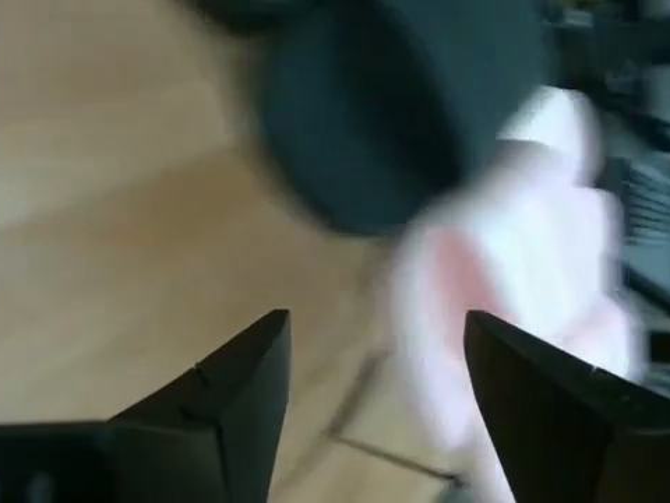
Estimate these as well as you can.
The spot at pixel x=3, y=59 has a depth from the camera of 226 millimetres.
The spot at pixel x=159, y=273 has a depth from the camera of 279 millimetres.
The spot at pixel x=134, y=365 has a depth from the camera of 266 millimetres.
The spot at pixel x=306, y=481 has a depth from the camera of 358 millimetres.
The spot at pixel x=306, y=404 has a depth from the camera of 362 millimetres.
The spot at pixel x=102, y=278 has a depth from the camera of 256 millimetres.
